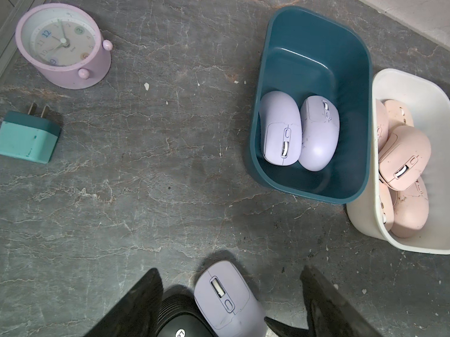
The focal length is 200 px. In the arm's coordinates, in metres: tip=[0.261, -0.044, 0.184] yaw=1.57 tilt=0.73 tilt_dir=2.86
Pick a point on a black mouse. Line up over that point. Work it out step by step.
Black mouse: at (186, 336)
Going straight down, the gripper lands at: (200, 241)
Offset right in the image ≈ -0.014 m
Offset up in the image ≈ -0.089 m
Image right, in the arm's axes = (cos(yaw), sin(yaw)) = (cos(1.57), sin(1.57)) = (0.001, 1.000)
Image up, in the arm's axes = (-sin(yaw), cos(yaw)) = (-1.000, 0.001)
Move = offset right * image right + offset up * image up = -0.014 * (0.001, 1.000) + (-0.089) * (-1.000, 0.001) = (0.089, -0.014) m
New position = tip + move = (0.261, -0.044) + (0.089, -0.014) = (0.350, -0.058) m
Distance to move = sqrt(0.089^2 + (-0.014)^2) = 0.090 m
Lined up already (within 0.02 m)? 0.090 >= 0.02, so no
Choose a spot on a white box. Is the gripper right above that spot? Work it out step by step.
White box: at (441, 236)
Going straight down, the gripper lands at: (200, 241)
Offset right in the image ≈ 0.345 m
Offset up in the image ≈ -0.001 m
Image right, in the arm's axes = (cos(yaw), sin(yaw)) = (cos(1.57), sin(1.57)) = (0.001, 1.000)
Image up, in the arm's axes = (-sin(yaw), cos(yaw)) = (-1.000, 0.001)
Move = offset right * image right + offset up * image up = 0.345 * (0.001, 1.000) + (-0.001) * (-1.000, 0.001) = (0.001, 0.345) m
New position = tip + move = (0.261, -0.044) + (0.001, 0.345) = (0.262, 0.301) m
Distance to move = sqrt(0.001^2 + 0.345^2) = 0.345 m
Lined up (within 0.02 m)? 0.345 >= 0.02, so no
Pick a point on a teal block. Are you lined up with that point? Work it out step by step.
Teal block: at (27, 138)
Going straight down, the gripper lands at: (200, 241)
Offset right in the image ≈ -0.191 m
Offset up in the image ≈ 0.108 m
Image right, in the arm's axes = (cos(yaw), sin(yaw)) = (cos(1.57), sin(1.57)) = (0.001, 1.000)
Image up, in the arm's axes = (-sin(yaw), cos(yaw)) = (-1.000, 0.001)
Move = offset right * image right + offset up * image up = -0.191 * (0.001, 1.000) + 0.108 * (-1.000, 0.001) = (-0.108, -0.191) m
New position = tip + move = (0.261, -0.044) + (-0.108, -0.191) = (0.153, -0.235) m
Distance to move = sqrt((-0.108)^2 + (-0.191)^2) = 0.219 m
Lined up (within 0.02 m)? 0.219 >= 0.02, so no
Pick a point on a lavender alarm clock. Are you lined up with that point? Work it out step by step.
Lavender alarm clock: at (61, 42)
Going straight down, the gripper lands at: (200, 241)
Offset right in the image ≈ -0.177 m
Offset up in the image ≈ 0.223 m
Image right, in the arm's axes = (cos(yaw), sin(yaw)) = (cos(1.57), sin(1.57)) = (0.001, 1.000)
Image up, in the arm's axes = (-sin(yaw), cos(yaw)) = (-1.000, 0.001)
Move = offset right * image right + offset up * image up = -0.177 * (0.001, 1.000) + 0.223 * (-1.000, 0.001) = (-0.223, -0.177) m
New position = tip + move = (0.261, -0.044) + (-0.223, -0.177) = (0.038, -0.221) m
Distance to move = sqrt((-0.223)^2 + (-0.177)^2) = 0.285 m
Lined up (within 0.02 m)? 0.285 >= 0.02, so no
